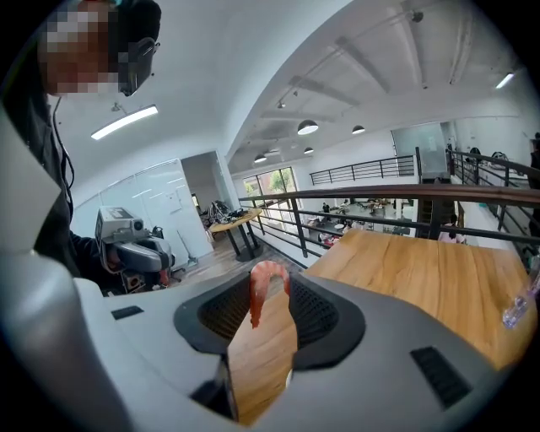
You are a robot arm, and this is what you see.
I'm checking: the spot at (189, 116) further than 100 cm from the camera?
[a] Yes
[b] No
a
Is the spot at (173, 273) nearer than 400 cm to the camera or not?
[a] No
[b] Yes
b
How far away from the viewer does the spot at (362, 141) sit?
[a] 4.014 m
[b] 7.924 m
a
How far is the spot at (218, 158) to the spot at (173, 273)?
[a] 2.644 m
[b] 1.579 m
a
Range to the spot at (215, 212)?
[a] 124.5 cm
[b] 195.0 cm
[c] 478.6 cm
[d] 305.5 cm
b
